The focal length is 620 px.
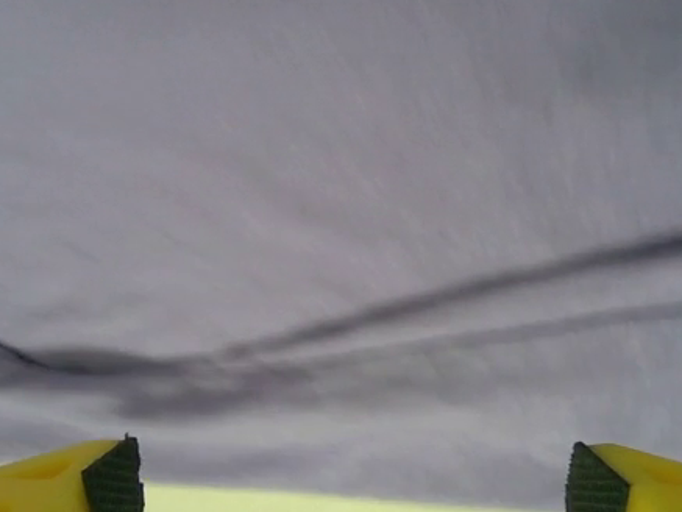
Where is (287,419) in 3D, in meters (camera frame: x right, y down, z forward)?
(-0.020, 0.062, 0.233)

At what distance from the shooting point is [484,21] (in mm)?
146

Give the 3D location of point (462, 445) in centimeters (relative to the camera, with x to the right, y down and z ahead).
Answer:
(4.2, 6.6, 21.2)

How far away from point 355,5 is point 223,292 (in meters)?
0.106

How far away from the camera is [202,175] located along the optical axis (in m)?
0.193

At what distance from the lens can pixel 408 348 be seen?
0.654ft

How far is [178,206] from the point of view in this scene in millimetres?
202

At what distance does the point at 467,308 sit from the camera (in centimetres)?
18.5

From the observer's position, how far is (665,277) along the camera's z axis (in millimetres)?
161

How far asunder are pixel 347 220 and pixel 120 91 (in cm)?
8.0

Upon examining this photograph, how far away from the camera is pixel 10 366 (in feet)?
0.900

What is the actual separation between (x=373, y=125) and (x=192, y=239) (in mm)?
76

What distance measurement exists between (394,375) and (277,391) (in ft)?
0.157

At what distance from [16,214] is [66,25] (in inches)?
3.12

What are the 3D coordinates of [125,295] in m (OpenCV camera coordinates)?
(-0.080, 0.015, 0.230)

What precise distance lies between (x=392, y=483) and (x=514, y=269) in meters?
0.105

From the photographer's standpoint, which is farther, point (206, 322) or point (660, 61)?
point (206, 322)

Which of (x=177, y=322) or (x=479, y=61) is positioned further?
(x=177, y=322)

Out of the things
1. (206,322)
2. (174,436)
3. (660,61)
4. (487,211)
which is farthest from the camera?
(174,436)

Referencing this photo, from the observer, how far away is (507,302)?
18.0 centimetres

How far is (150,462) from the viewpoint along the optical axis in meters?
0.275

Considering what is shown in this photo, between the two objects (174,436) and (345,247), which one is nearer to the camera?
(345,247)

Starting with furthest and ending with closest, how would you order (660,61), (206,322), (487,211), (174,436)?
(174,436) → (206,322) → (487,211) → (660,61)
